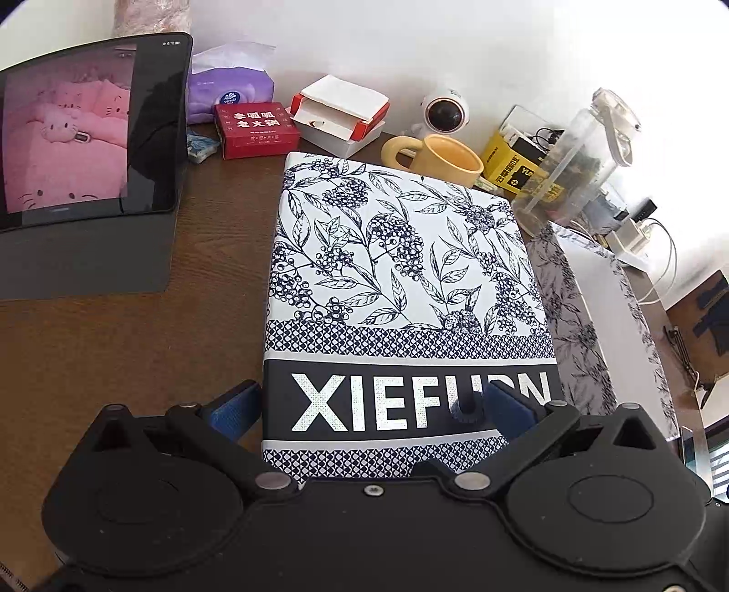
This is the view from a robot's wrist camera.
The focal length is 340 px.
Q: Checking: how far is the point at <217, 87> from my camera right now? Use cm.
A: 36 cm.
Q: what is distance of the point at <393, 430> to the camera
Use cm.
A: 12 cm.
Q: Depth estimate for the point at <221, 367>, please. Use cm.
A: 24 cm.
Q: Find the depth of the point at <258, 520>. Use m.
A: 0.05 m.
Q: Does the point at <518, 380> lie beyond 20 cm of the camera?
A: No.
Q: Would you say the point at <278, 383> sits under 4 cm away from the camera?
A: No.
